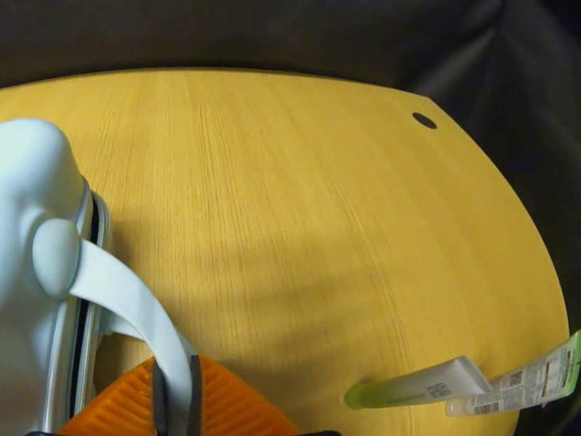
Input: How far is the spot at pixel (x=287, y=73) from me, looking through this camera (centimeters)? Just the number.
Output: 53.4
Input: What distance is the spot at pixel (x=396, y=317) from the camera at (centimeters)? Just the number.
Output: 27.1
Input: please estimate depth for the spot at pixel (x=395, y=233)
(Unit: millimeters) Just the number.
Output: 336
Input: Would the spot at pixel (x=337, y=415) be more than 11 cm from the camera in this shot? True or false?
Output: True
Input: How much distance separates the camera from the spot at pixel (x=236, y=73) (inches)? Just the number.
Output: 19.2
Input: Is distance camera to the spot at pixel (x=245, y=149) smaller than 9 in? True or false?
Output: False
